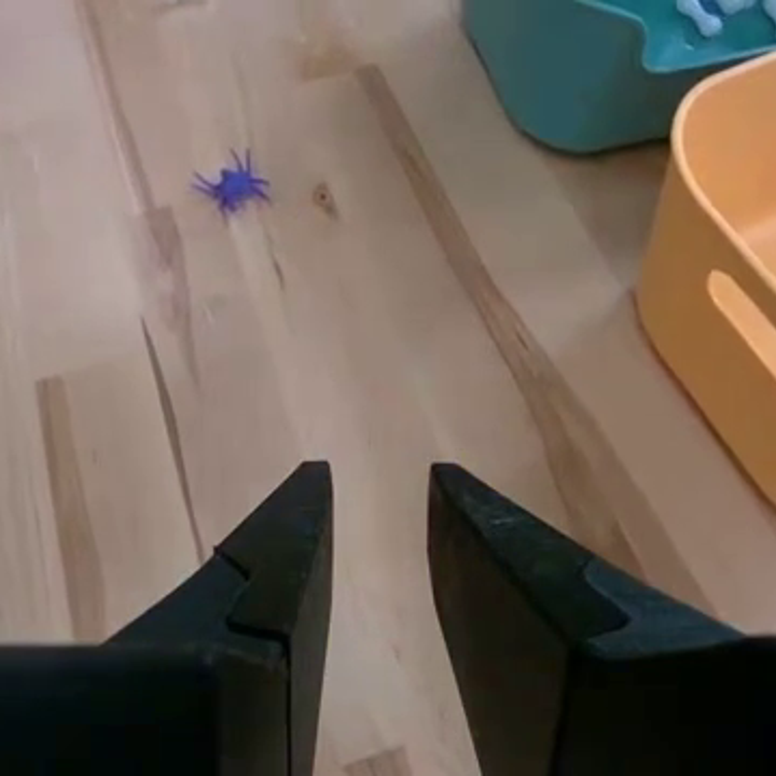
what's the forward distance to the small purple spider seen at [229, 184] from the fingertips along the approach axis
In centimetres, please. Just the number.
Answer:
21.1
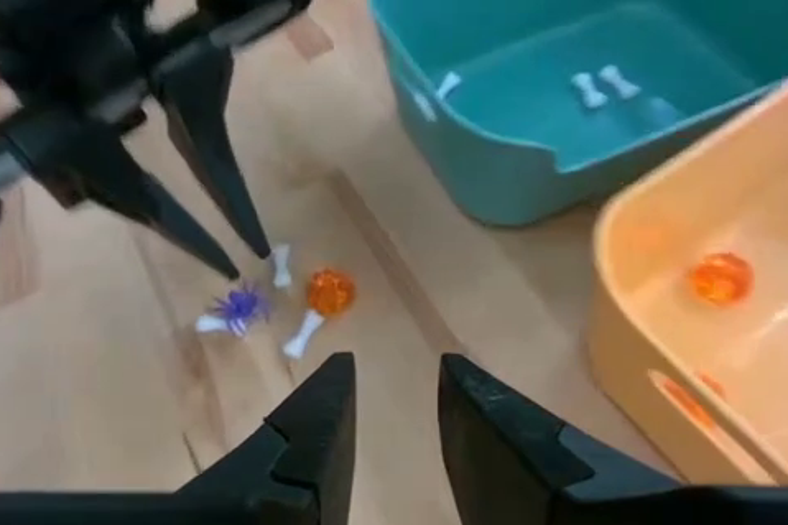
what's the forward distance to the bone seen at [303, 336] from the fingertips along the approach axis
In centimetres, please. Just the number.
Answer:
13.7
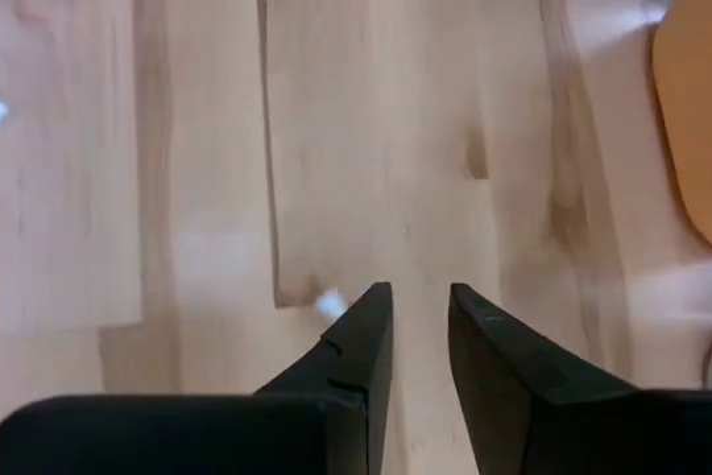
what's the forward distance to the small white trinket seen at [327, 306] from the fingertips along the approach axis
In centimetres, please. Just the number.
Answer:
4.1
